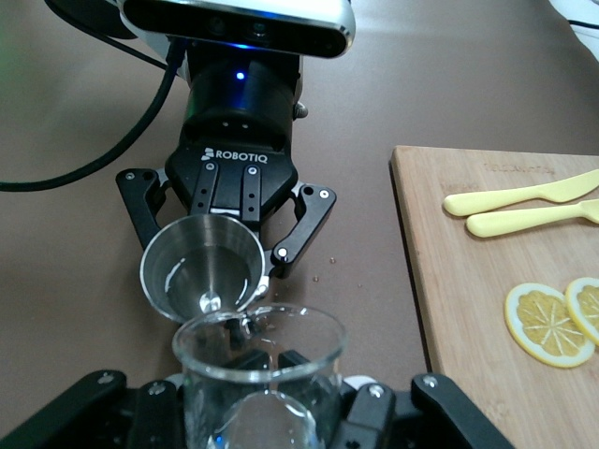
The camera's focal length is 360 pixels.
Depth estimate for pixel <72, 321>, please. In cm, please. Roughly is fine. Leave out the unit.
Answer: 25
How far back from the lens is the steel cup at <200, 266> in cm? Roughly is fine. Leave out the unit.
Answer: 15
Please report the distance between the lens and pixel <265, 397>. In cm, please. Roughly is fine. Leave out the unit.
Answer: 10
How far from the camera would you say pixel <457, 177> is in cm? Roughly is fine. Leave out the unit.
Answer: 33
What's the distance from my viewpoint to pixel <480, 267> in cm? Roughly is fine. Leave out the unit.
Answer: 27
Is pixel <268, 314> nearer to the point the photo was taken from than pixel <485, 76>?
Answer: yes
